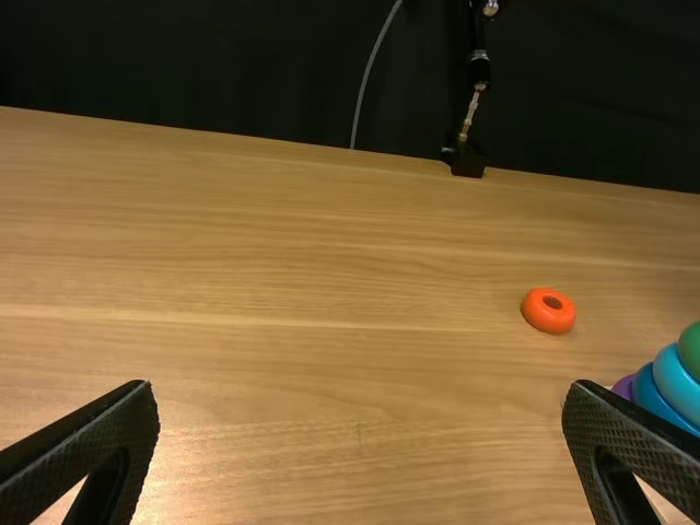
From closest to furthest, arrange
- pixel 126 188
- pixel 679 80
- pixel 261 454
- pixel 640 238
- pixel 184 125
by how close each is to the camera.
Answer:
pixel 261 454
pixel 126 188
pixel 640 238
pixel 184 125
pixel 679 80

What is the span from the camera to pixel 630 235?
543 millimetres

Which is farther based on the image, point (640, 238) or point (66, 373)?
point (640, 238)

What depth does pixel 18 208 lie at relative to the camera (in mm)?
363

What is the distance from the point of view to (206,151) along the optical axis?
1.698ft

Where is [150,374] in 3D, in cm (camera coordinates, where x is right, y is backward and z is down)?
(-12.2, -25.6, 6.9)

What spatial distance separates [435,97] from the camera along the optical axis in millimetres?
665

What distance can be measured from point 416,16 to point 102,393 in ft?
1.960

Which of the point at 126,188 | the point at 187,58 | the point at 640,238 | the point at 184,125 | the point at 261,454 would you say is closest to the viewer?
the point at 261,454

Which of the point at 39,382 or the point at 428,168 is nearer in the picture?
the point at 39,382

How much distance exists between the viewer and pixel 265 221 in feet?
1.365

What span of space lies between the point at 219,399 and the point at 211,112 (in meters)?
0.522

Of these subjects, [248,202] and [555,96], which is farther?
[555,96]

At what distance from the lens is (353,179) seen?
526 mm

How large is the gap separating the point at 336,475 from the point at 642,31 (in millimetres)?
782

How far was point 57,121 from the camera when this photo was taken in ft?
1.669

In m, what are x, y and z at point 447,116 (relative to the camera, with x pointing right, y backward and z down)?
(0.150, -0.681, -0.230)

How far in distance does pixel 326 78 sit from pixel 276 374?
19.64 inches

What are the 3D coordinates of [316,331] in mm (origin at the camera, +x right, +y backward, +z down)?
(-27, -310, 52)

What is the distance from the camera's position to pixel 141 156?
476mm

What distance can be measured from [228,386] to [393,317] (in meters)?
0.136

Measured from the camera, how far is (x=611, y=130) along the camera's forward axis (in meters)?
0.741

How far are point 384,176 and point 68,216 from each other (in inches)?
13.70
